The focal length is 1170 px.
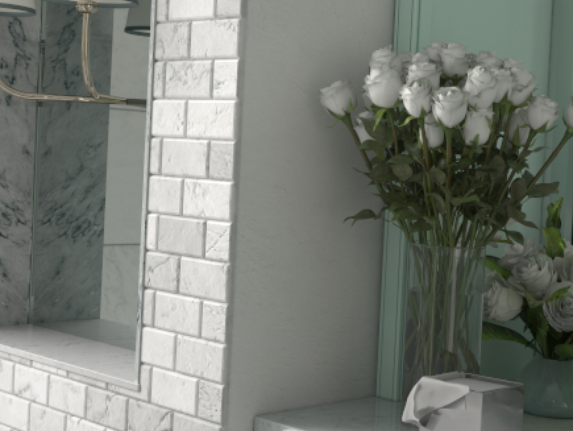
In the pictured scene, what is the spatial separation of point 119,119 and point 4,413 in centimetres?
65

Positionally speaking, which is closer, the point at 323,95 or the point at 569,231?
the point at 323,95

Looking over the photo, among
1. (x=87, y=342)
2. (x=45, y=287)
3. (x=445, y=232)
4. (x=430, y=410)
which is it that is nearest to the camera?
(x=430, y=410)

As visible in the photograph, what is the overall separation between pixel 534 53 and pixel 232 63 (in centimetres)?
74

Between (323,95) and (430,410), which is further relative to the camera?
(323,95)

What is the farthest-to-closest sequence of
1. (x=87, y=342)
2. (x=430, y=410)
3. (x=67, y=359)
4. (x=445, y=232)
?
(x=87, y=342) > (x=67, y=359) > (x=445, y=232) > (x=430, y=410)

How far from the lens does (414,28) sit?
211 cm

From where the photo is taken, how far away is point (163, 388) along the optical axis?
2064 millimetres

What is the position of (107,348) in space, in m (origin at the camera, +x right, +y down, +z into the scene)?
(-0.37, 0.27, 2.47)

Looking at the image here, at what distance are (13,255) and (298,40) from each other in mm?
1034

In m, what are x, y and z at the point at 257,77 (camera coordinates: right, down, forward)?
(-0.05, -0.23, 1.94)

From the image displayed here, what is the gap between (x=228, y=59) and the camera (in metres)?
1.94

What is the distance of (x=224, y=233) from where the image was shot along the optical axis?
6.36 ft

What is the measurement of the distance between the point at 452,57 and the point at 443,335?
45 centimetres

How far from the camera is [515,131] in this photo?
6.20ft

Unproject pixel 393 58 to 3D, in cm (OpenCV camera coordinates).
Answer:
(17, -26, 190)

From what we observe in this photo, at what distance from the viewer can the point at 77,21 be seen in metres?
2.61

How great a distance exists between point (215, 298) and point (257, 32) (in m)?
0.45

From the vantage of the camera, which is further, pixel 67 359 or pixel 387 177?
pixel 67 359

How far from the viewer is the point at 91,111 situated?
101 inches

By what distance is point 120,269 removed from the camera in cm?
249

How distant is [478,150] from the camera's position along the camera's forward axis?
1.78 meters

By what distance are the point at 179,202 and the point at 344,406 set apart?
46 cm
